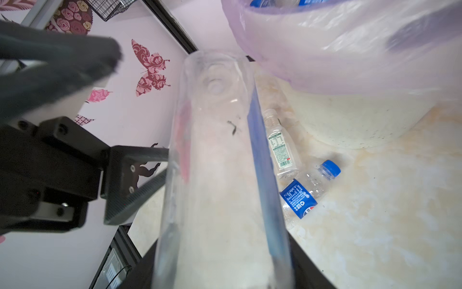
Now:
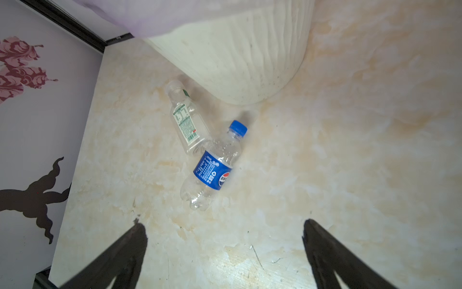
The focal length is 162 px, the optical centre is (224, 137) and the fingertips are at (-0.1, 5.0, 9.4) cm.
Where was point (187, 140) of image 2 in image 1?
[279, 165]
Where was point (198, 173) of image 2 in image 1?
[287, 197]
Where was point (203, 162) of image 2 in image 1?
[293, 189]
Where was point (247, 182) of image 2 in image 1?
[329, 222]
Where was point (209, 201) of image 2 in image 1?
[291, 225]
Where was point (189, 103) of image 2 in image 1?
[282, 132]
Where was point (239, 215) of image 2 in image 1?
[315, 251]
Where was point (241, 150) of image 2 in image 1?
[328, 189]
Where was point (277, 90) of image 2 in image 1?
[381, 143]
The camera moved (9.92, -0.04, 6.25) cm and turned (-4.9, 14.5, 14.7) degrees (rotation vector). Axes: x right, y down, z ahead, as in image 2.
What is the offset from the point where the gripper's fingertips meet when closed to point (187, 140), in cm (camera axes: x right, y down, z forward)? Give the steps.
In image 1: (279, 165)
Lens distortion: small
Corrected for the turn = (279, 165) rotated by (4.9, -14.5, -14.7) degrees = (239, 141)
Shift in x = 239 - 187 = 52 px
Pixels from centre = 239 - 224 = 15 px
Depth = (focal length * move right - pixels from centre * move ahead) / shift = (162 * 9.92 - 15 * 6.25) / 52 = (1607.04 - 93.75) / 52 = 1513.29 / 52 = 29.1 cm
Right of the camera = (x - centre x) * depth / focal length = (187 - 224) * 29.1 / 162 = -6.6 cm
Down from the camera = (y - centre y) * depth / focal length = (140 - 137) * 29.1 / 162 = 0.5 cm
From the fingertips = (right, down, depth) - fingertips = (-6.6, 0.5, 29.1) - (-0.1, 5.0, 9.4) = (-6.5, -4.5, 19.7) cm
Would the fingertips close on that exact spot? no
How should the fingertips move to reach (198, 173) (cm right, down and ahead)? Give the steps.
In image 1: (287, 197)
Lens distortion: small
Corrected for the turn = (287, 197) rotated by (4.9, -14.5, -14.7) degrees = (253, 167)
Shift in x = 253 - 198 = 55 px
Pixels from centre = 253 - 224 = 29 px
Depth = (focal length * move right - pixels from centre * move ahead) / shift = (162 * 9.92 - 29 * 6.25) / 55 = (1607.04 - 181.25) / 55 = 1425.79 / 55 = 25.9 cm
Right of the camera ≈ -4.1 cm
Down from the camera ≈ 5.4 cm
From the fingertips = (right, down, depth) - fingertips = (-4.1, 5.4, 25.9) - (-0.1, 5.0, 9.4) = (-4.0, 0.4, 16.5) cm
Would the fingertips close on that exact spot? no
